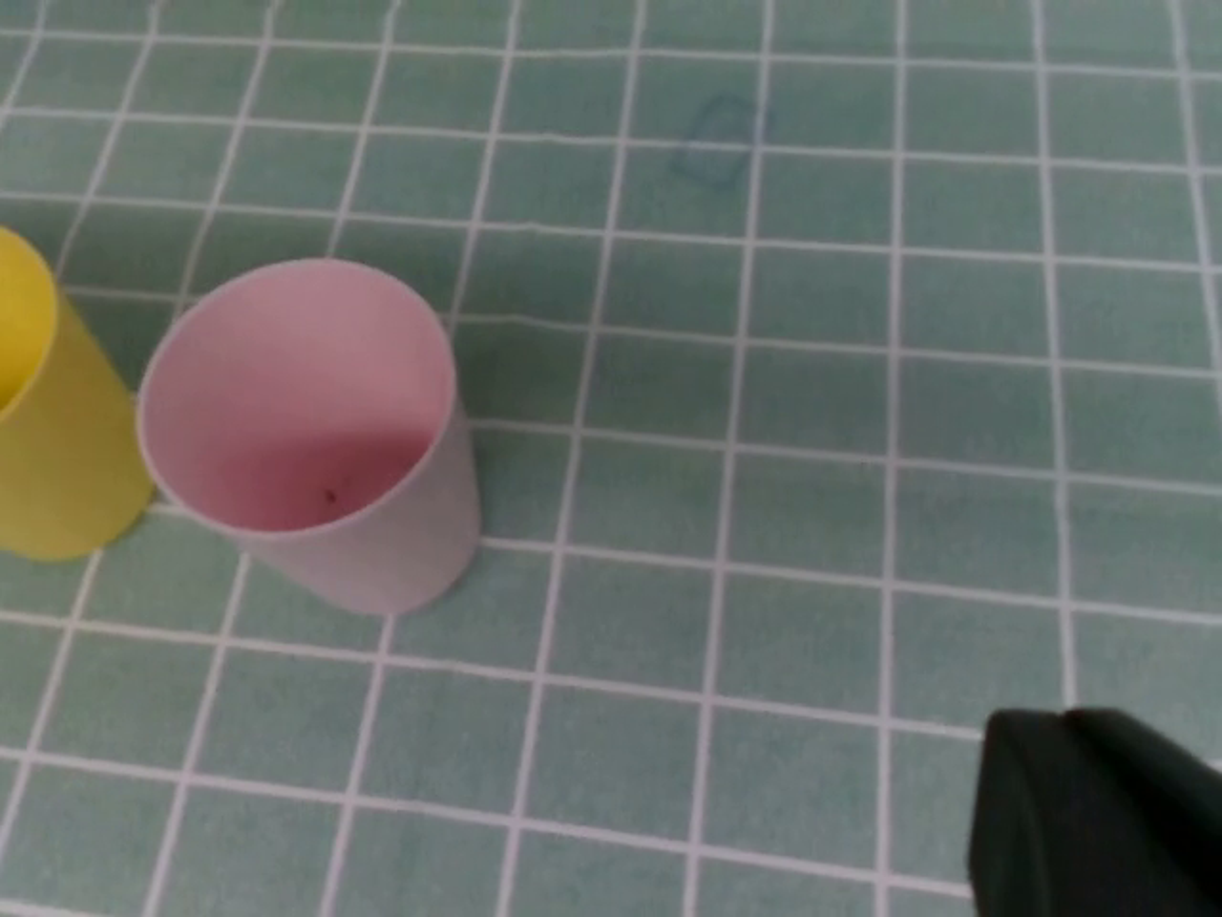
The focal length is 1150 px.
Prompt: will need to grip the pink cup at (302, 421), how wide is it
Give it in cm.
Response: about 10.1 centimeters

